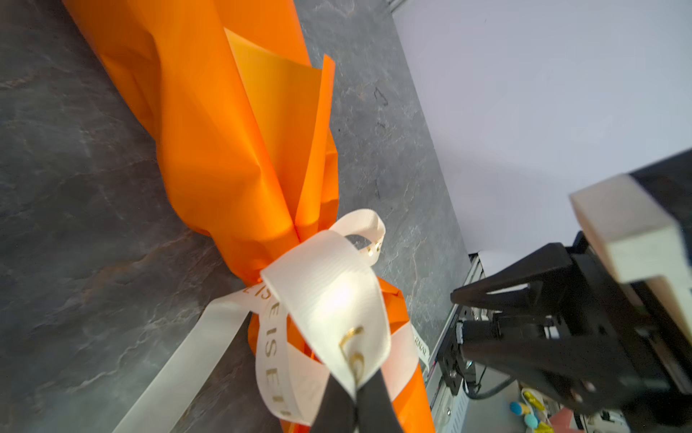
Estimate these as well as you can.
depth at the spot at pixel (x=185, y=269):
0.164m
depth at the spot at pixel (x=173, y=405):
0.143m
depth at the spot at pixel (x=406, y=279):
0.375m
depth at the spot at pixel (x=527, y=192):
0.617m
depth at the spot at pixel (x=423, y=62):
0.650m
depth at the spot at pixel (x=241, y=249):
0.145m
